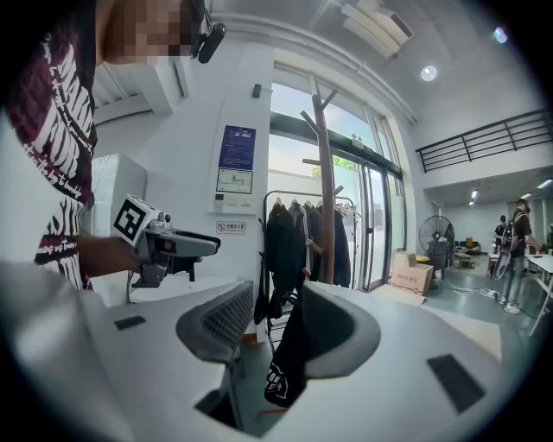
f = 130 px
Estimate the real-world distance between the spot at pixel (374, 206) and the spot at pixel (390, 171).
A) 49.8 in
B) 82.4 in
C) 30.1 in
A) 49.8 in

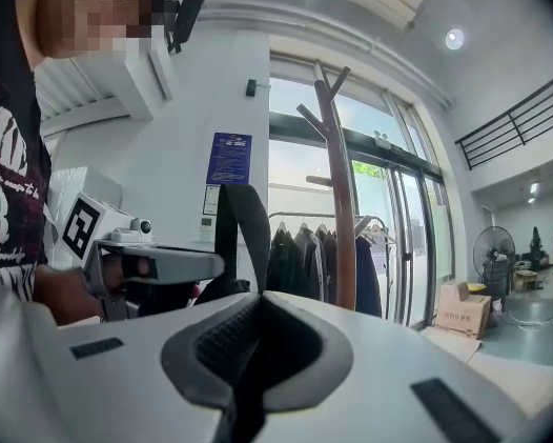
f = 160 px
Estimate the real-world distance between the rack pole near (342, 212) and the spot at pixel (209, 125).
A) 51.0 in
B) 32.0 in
A) 51.0 in

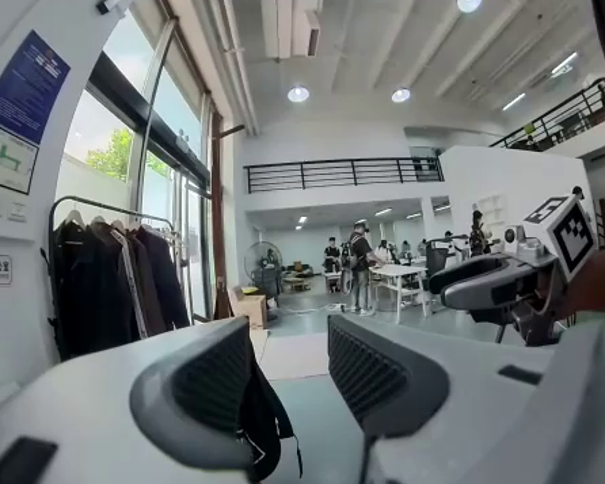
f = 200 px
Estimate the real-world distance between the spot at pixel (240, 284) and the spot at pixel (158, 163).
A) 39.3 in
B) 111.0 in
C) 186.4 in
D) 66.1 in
B) 111.0 in

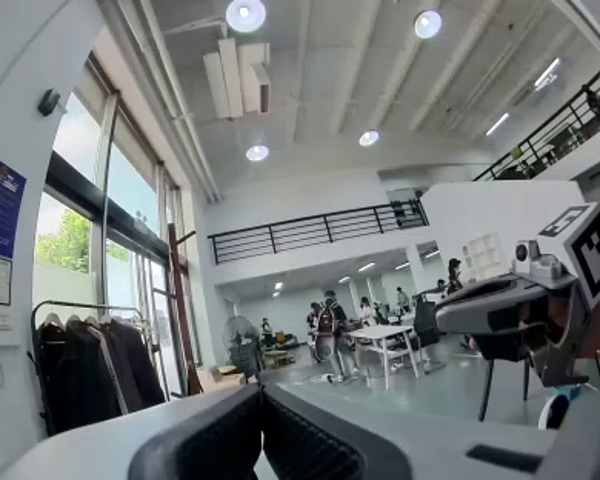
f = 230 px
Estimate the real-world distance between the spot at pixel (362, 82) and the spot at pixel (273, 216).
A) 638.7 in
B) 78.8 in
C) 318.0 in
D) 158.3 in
D) 158.3 in

